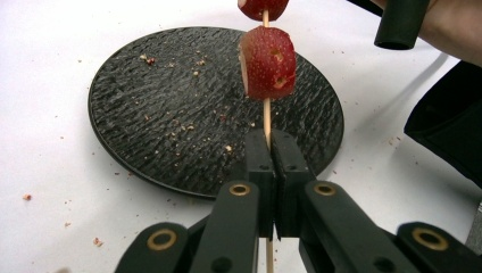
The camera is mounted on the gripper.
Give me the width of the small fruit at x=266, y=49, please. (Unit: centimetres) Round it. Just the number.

2

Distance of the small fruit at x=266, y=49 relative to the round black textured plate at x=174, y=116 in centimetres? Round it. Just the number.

12

